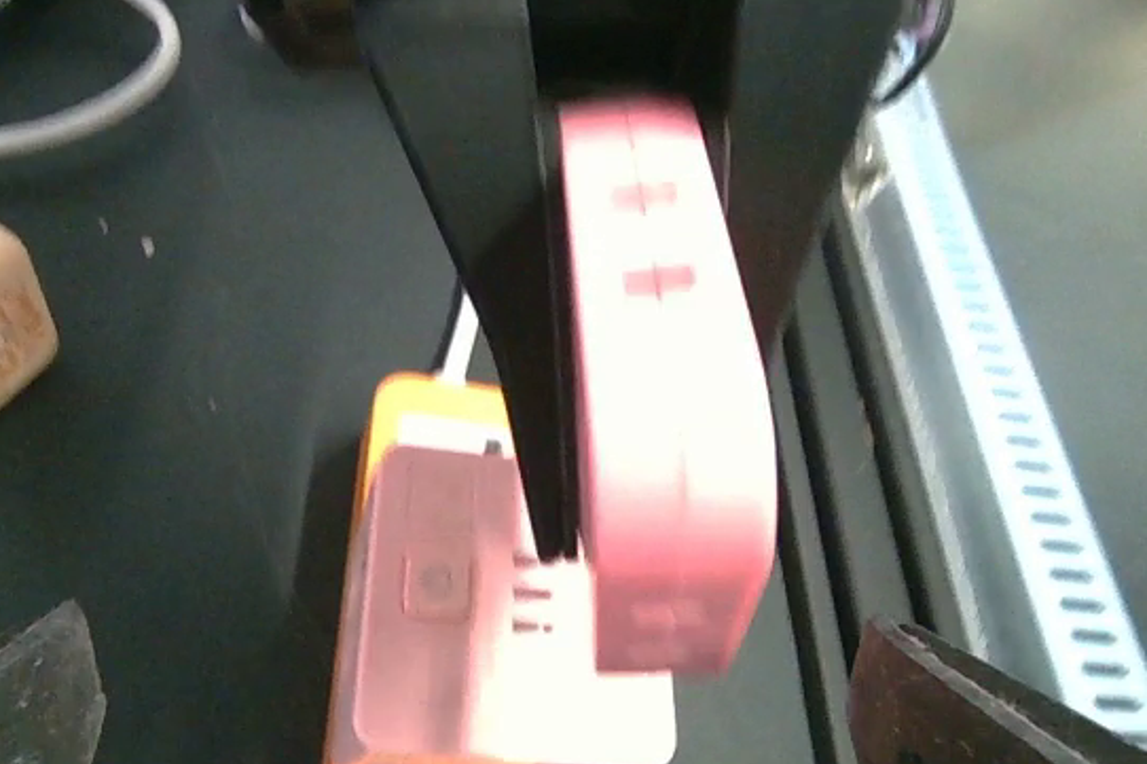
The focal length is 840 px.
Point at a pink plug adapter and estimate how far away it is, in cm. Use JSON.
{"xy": [674, 403], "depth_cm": 7.7}
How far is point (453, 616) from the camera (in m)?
0.151
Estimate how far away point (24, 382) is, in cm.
24.7
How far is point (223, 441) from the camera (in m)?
0.257
